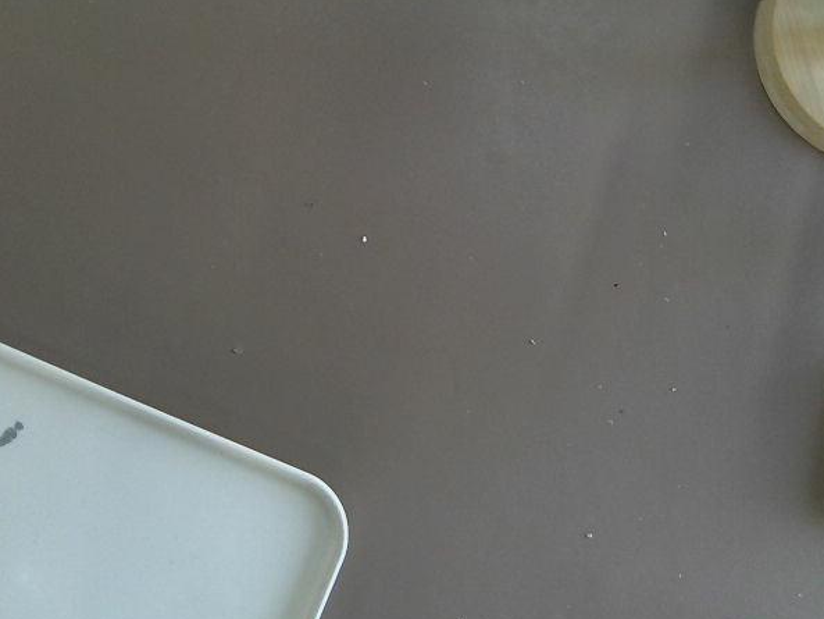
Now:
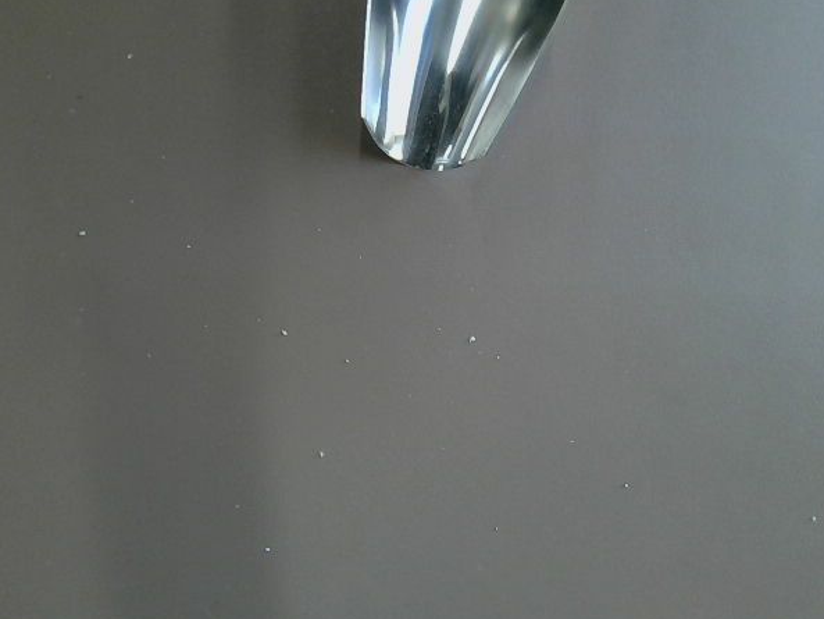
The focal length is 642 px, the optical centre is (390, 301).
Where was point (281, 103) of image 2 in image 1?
[794, 469]
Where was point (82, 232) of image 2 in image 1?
[590, 535]
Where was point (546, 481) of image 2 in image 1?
out of view
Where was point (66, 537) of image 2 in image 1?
out of view
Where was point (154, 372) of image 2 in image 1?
out of view
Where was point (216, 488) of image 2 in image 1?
out of view
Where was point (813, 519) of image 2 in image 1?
out of view
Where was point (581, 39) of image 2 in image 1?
out of view
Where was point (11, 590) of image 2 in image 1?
out of view
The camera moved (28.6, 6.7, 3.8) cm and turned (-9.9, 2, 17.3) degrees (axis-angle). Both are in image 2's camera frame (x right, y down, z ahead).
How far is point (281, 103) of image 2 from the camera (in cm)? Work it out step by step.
In image 1: (794, 469)
Lens distortion: small
With the camera's turn undone = (794, 469) rotated by (9.9, -2, -17.3) degrees = (773, 235)
Parallax in x = 773 - 281 = 492 px
Pixels from centre = 773 - 390 = 383 px
Depth = (focal length * move right - pixels from centre * move ahead) / parallax = (642 * 28.6 - 383 * 3.8) / 492 = (18361.2 - 1455.4) / 492 = 16905.8 / 492 = 34.4 cm
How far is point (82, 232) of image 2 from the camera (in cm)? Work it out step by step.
In image 1: (590, 535)
Lens distortion: small
With the camera's turn undone = (590, 535) rotated by (9.9, -2, -17.3) degrees = (600, 353)
Parallax in x = 600 - 82 = 518 px
Pixels from centre = 600 - 390 = 210 px
Depth = (focal length * move right - pixels from centre * move ahead) / parallax = (642 * 28.6 - 210 * 3.8) / 518 = (18361.2 - 798) / 518 = 17563.2 / 518 = 33.9 cm
